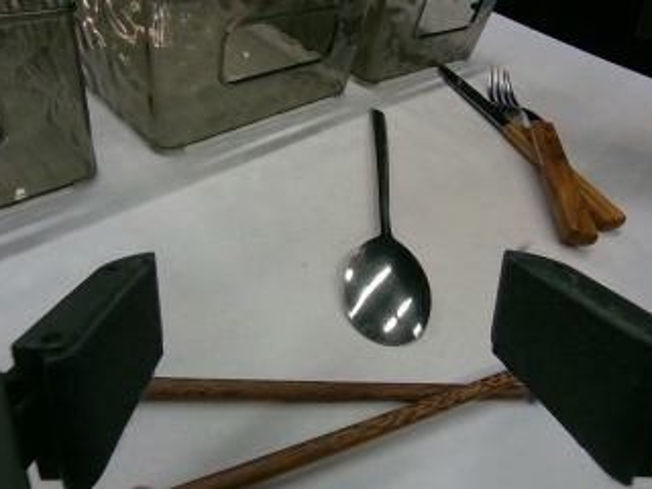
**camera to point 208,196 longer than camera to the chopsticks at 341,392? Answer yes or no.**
yes

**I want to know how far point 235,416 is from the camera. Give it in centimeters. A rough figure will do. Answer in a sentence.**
In this image, the depth of point 235,416 is roughly 14 centimeters.

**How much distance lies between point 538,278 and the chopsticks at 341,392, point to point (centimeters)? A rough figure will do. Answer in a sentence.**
The distance separating point 538,278 and the chopsticks at 341,392 is roughly 9 centimeters.

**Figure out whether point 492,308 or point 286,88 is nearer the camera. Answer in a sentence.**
For point 286,88 versus point 492,308, closer to the camera is point 492,308.

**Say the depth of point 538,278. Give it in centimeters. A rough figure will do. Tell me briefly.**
The camera's distance to point 538,278 comes out to 8 centimeters.

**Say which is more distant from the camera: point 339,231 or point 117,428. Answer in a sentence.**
Measured from the camera, the farther of point 339,231 and point 117,428 is point 339,231.

